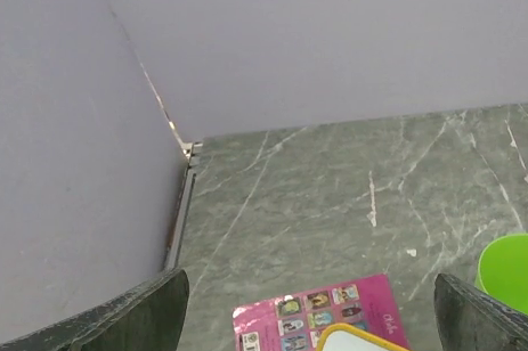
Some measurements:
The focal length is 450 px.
Measured at the fingertips, my distance to the pink booklet at (277, 329) is 40.8 cm.
The axial distance from the jaws to the green cup at (526, 270) is 15.7 cm.
The left/right gap between the gripper fingers and the green cup at (526, 270) measures 19.6 cm right.
